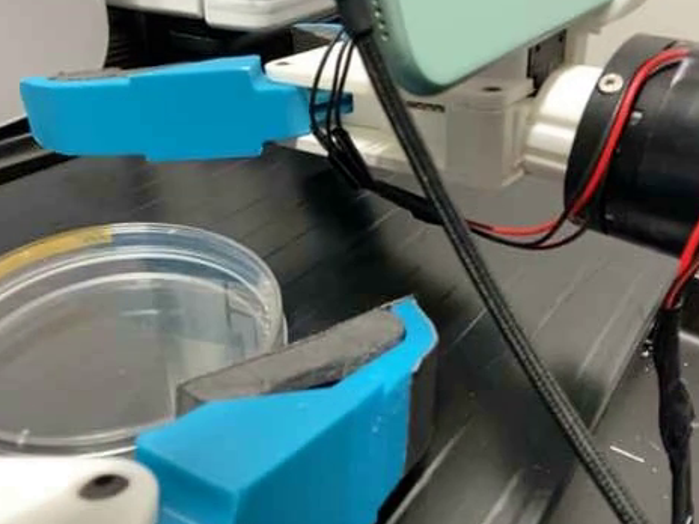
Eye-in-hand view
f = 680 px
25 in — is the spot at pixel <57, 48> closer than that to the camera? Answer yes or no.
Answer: Yes
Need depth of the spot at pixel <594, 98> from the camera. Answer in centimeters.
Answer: 16.6 cm
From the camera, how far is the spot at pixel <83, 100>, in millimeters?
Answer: 234 mm
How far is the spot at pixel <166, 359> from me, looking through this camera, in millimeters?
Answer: 184 mm
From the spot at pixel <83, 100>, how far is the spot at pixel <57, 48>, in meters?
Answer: 0.114 m
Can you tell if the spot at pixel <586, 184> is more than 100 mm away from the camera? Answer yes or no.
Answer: Yes
